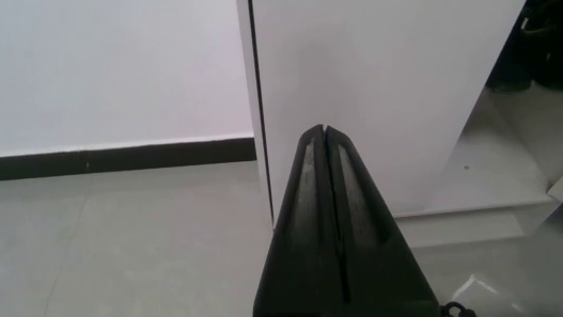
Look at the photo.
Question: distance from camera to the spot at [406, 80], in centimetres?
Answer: Roughly 37.7 centimetres.

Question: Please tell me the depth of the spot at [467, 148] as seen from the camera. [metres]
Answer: I'd say 0.679 metres.

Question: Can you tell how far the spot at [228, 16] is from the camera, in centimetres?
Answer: It's about 59.9 centimetres away.

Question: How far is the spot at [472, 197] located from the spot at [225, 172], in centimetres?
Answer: Estimated: 52.9 centimetres.

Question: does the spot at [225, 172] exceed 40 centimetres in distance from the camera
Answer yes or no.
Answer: Yes.

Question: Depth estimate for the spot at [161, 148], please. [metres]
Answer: Roughly 0.801 metres.

